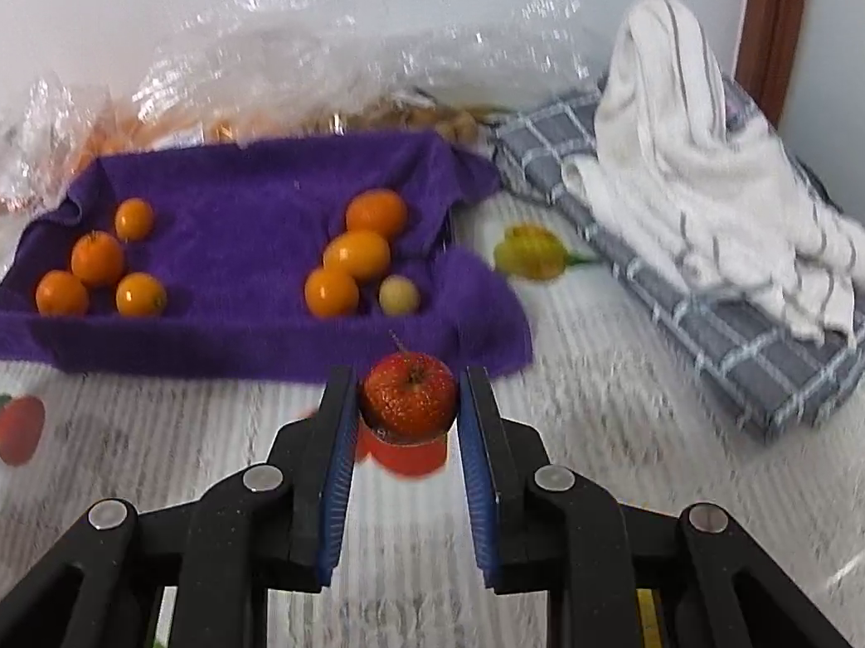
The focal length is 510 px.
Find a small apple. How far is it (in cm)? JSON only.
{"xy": [408, 393], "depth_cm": 11.0}
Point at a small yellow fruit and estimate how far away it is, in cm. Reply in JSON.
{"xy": [399, 296], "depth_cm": 28.9}
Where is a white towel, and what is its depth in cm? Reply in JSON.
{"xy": [712, 206], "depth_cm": 27.1}
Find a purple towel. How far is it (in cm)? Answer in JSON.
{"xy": [247, 221], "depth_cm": 38.3}
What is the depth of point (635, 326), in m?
0.289
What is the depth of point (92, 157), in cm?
41.6
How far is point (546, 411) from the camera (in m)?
0.251
